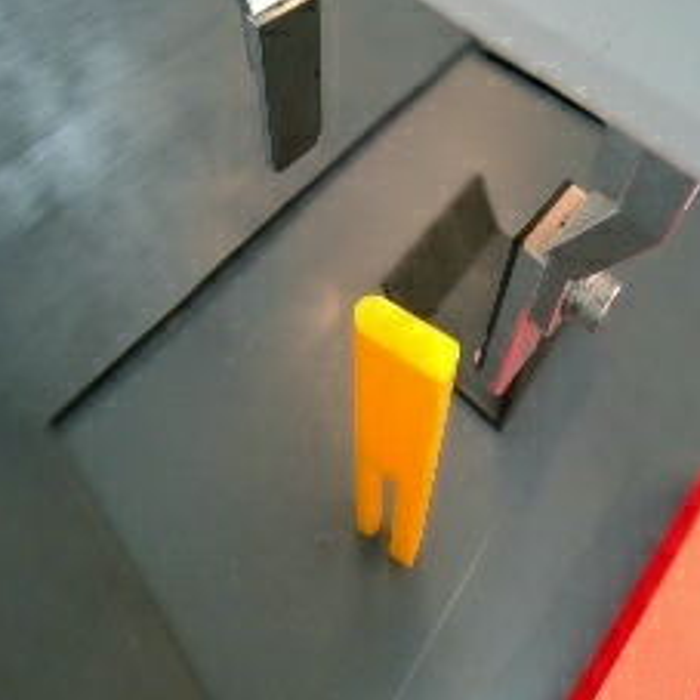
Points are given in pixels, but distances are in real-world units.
the spot at pixel <279, 10> ↔ the spot at pixel <353, 531> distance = 22.4 cm
estimated depth of the spot at pixel <414, 251> = 34.9 cm
the spot at pixel <300, 63> vs the spot at pixel <81, 581> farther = the spot at pixel <81, 581>
depth at the spot at pixel <279, 10> = 13.7 cm
depth excess of the spot at pixel <66, 510> over the spot at pixel <47, 636> = 5.7 cm
real distance the spot at pixel <47, 636> to the spot at pixel <300, 63> = 22.3 cm
